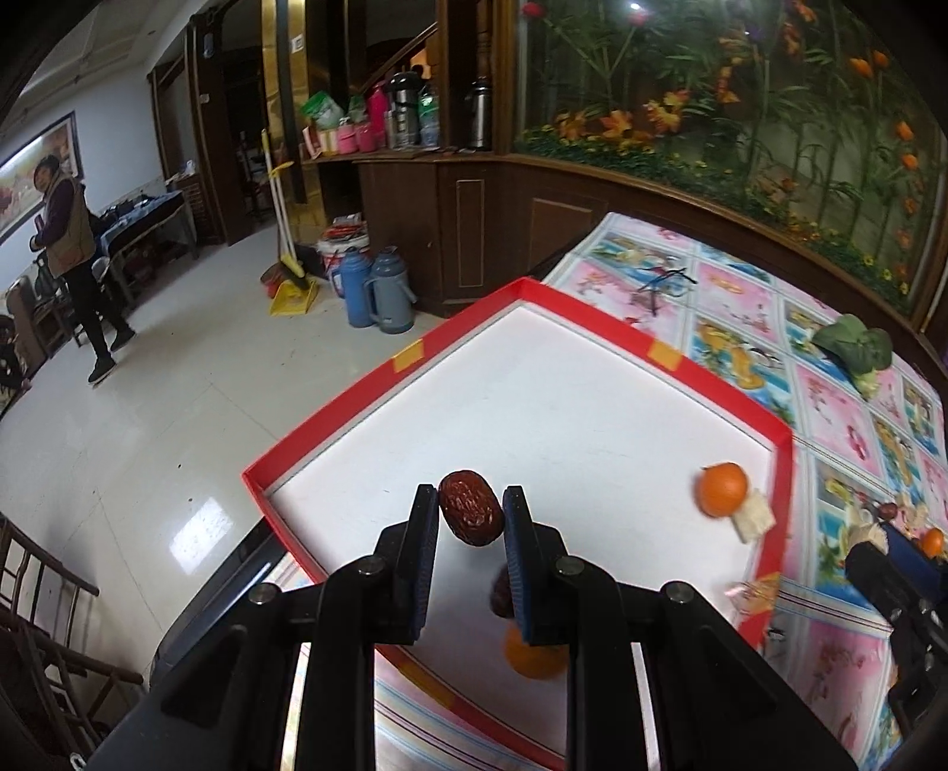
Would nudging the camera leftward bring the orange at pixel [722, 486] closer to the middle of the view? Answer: no
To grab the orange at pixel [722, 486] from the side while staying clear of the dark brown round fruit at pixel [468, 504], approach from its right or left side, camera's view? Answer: right
